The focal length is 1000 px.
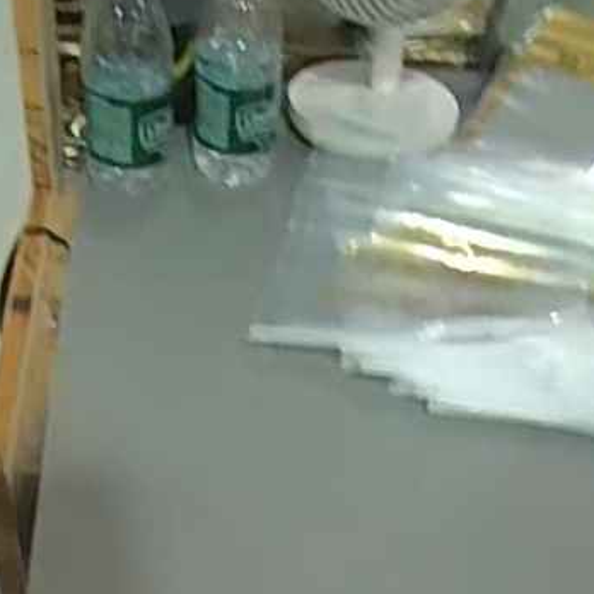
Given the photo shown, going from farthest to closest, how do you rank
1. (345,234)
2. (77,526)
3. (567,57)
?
1. (567,57)
2. (345,234)
3. (77,526)

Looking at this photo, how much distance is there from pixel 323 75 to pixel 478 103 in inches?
5.30

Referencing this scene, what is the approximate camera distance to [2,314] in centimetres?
63.1

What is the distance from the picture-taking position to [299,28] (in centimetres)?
85.2

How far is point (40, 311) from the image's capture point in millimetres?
623

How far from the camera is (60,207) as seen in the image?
688mm

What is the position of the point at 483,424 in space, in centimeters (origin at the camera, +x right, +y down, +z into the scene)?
(10.6, 7.2, 56.0)

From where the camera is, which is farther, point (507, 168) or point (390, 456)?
point (507, 168)

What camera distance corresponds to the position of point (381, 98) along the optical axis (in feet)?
2.666

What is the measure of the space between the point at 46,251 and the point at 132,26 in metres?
0.159

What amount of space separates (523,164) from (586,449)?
247 millimetres

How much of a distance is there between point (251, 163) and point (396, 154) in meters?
0.107

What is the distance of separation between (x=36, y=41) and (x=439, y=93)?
1.020ft

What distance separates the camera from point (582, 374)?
549mm

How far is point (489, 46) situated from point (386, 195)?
291mm

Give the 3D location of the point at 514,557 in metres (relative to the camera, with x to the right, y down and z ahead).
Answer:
(0.130, 0.155, 0.584)

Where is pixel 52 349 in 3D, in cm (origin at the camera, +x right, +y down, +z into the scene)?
(-14.9, 3.2, 61.3)

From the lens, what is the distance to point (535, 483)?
568 millimetres

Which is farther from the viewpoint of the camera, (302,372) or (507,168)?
(507,168)

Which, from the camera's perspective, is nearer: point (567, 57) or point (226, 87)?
point (226, 87)

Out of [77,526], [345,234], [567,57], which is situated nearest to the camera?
[77,526]

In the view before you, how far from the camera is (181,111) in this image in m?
0.796

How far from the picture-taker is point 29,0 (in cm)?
65.7
